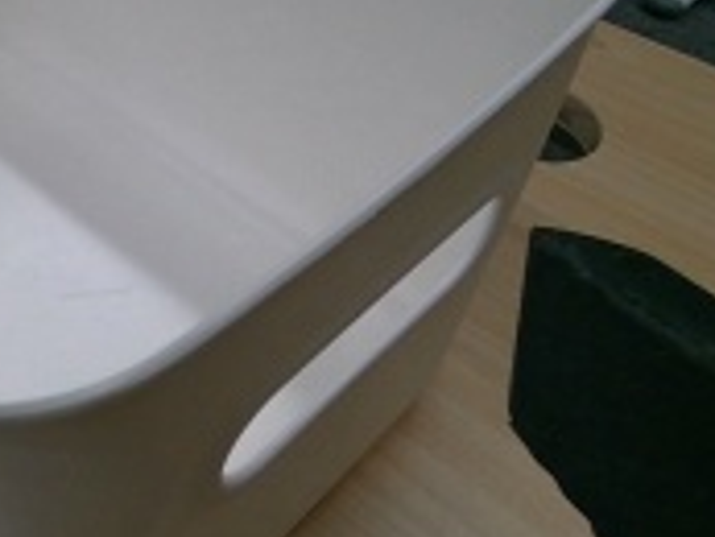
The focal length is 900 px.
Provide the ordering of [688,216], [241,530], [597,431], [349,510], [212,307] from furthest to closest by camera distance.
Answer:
1. [688,216]
2. [212,307]
3. [349,510]
4. [241,530]
5. [597,431]

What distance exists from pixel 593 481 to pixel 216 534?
0.110 m

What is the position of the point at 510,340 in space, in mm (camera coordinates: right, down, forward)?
(47, 23, 313)

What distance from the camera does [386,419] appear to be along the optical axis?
0.854ft

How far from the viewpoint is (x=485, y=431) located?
0.288 metres

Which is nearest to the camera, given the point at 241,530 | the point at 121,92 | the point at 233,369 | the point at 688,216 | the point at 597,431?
the point at 597,431

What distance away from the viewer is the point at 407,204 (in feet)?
0.495

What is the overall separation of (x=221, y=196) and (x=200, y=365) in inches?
8.68

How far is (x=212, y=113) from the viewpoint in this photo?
0.325 m

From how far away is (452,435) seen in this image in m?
0.285

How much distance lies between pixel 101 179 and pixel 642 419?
0.263m

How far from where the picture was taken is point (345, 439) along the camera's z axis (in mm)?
229

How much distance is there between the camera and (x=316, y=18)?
0.279 m

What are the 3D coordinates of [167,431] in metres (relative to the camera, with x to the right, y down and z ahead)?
(-0.025, 0.021, 0.115)

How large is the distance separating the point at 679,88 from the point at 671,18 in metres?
1.298

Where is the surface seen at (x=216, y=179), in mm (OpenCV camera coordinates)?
(-51, -32, 326)

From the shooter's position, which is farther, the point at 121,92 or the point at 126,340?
the point at 121,92

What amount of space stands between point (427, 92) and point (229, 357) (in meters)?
0.172

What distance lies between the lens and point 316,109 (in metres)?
0.298

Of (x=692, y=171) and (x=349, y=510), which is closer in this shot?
(x=349, y=510)

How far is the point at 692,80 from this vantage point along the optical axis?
0.421 metres

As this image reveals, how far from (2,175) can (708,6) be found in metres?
1.565
